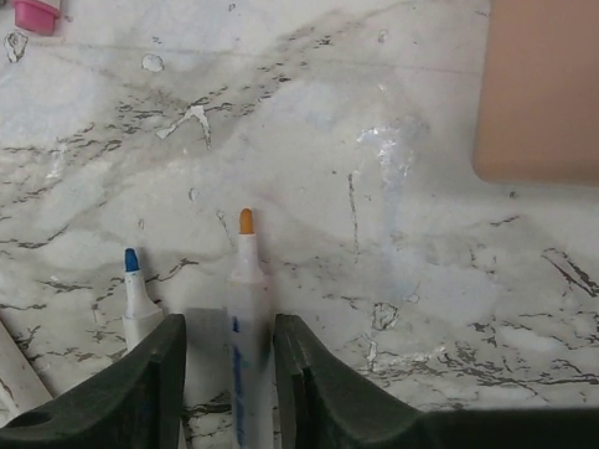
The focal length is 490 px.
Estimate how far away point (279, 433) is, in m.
0.159
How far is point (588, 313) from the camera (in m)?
0.146
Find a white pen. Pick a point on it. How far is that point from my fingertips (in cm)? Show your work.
Where the fingertips would meet: at (231, 324), depth ≈ 14.9 cm
White pen: at (247, 305), depth ≈ 14.5 cm
Ahead = object depth − fingertip depth = 14.5 − 14.9 = -0.4 cm
Right of the fingertips ≈ 0.5 cm
Down from the fingertips ≈ -0.6 cm
Straight-line distance = √(ahead² + right² + down²) = √((-0.4)² + 0.5² + (-0.6)²) = 0.9 cm
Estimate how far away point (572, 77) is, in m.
0.092
